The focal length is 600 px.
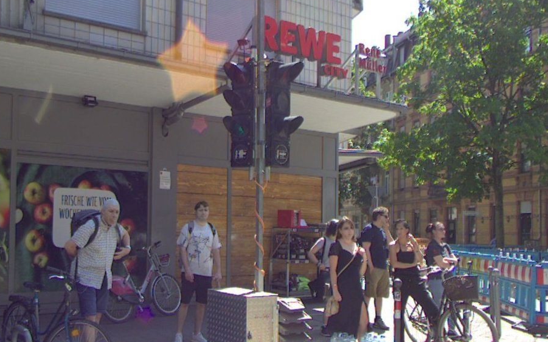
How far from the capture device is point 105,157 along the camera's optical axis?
9785 mm

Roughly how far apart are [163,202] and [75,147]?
5.96 feet

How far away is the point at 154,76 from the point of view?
29.2ft

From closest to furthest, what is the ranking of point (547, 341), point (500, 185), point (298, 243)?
point (547, 341), point (298, 243), point (500, 185)

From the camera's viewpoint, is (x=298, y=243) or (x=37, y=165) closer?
(x=37, y=165)

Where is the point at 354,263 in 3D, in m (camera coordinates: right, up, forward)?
(0.92, -1.05, 7.24)

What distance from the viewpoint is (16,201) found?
28.5 feet

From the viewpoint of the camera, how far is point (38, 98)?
29.6ft

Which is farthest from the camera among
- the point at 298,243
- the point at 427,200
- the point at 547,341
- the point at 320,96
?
the point at 427,200

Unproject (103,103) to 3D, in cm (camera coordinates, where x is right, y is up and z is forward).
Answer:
(-285, 109, 978)

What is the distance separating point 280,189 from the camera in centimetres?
1229

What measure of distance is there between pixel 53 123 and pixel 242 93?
154 inches

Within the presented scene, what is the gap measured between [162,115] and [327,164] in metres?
4.17

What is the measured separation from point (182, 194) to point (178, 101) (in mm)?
1624

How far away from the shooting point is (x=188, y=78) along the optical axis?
29.9 feet

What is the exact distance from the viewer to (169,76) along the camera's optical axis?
9025 millimetres

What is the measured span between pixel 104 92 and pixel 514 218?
36.4m

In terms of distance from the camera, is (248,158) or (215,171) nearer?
(248,158)

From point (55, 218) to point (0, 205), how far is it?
0.86 metres

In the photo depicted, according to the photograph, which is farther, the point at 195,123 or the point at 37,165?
the point at 195,123

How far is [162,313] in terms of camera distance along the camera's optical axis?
8939mm

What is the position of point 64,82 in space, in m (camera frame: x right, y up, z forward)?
(-3.22, 1.32, 8.93)

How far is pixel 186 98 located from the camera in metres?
10.3
